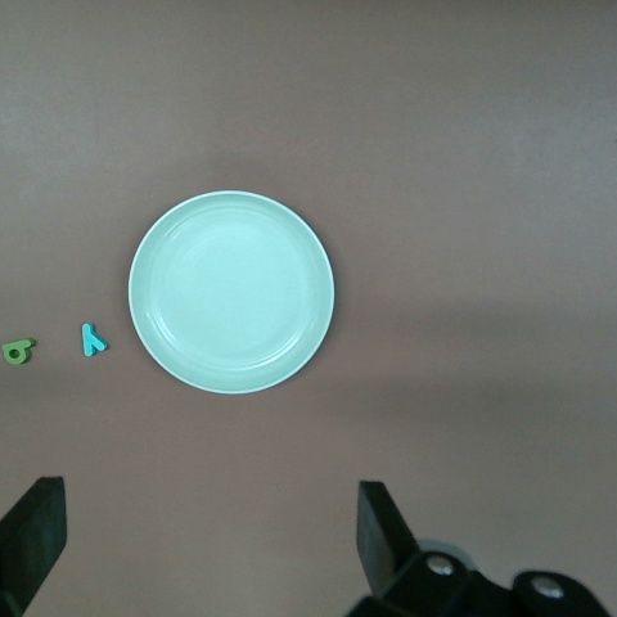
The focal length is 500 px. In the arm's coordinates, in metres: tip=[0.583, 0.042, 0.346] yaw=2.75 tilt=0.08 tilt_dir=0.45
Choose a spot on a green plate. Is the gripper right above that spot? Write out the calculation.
Green plate: pixel (230, 293)
Going straight down, the gripper lands at: (253, 309)
Gap right in the picture ~ -0.023 m
Gap up in the picture ~ 0.016 m
Picture right, in the arm's axes = (cos(yaw), sin(yaw)) = (cos(2.75), sin(2.75)) = (-0.924, 0.382)
Picture up, in the arm's axes = (-sin(yaw), cos(yaw)) = (-0.382, -0.924)
Move = gap right * picture right + gap up * picture up = -0.023 * (-0.924, 0.382) + 0.016 * (-0.382, -0.924) = (0.015, -0.024) m
Goal = tip + move = (0.583, 0.042) + (0.015, -0.024) = (0.598, 0.018) m
Length of the move = sqrt(0.015**2 + (-0.024)**2) = 0.028 m
Lined up (within 0.02 m)? 0.028 >= 0.02, so no
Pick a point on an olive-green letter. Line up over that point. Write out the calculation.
Olive-green letter: pixel (18, 350)
Going straight down, the gripper lands at: (253, 309)
Gap right in the picture ~ -0.248 m
Gap up in the picture ~ -0.044 m
Picture right, in the arm's axes = (cos(yaw), sin(yaw)) = (cos(2.75), sin(2.75)) = (-0.924, 0.382)
Picture up, in the arm's axes = (-sin(yaw), cos(yaw)) = (-0.382, -0.924)
Move = gap right * picture right + gap up * picture up = -0.248 * (-0.924, 0.382) + (-0.044) * (-0.382, -0.924) = (0.246, -0.054) m
Goal = tip + move = (0.583, 0.042) + (0.246, -0.054) = (0.829, -0.012) m
Length of the move = sqrt(0.246**2 + (-0.054)**2) = 0.252 m
Lined up to begin with (within 0.02 m)? 0.252 >= 0.02, so no
